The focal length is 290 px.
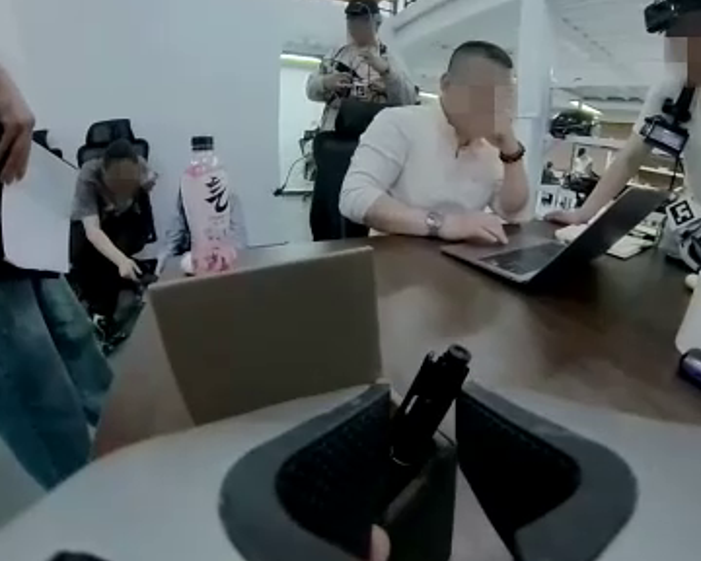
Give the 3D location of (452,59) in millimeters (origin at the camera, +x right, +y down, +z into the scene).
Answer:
(241, -575, 602)

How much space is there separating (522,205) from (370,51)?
46.79 inches

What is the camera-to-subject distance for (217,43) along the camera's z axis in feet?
5.48

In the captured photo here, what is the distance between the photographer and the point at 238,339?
0.340 ft

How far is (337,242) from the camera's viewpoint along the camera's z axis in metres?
0.65

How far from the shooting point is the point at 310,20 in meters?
2.91

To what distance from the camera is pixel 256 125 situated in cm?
205.2

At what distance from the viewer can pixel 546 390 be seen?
8.93 inches

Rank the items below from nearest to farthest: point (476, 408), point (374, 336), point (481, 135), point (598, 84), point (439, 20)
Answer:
point (476, 408) → point (374, 336) → point (481, 135) → point (598, 84) → point (439, 20)

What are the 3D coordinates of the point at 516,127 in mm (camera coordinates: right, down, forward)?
(1313, -1243, 1920)

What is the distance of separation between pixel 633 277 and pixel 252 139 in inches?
93.58

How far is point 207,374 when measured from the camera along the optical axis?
10.2 cm

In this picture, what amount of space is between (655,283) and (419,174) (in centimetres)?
60.7

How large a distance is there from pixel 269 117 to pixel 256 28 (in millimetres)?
695

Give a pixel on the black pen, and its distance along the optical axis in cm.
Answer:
(433, 398), 10.6 cm

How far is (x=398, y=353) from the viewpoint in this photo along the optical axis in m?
0.30

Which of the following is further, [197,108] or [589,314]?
[197,108]

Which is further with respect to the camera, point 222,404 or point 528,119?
point 528,119
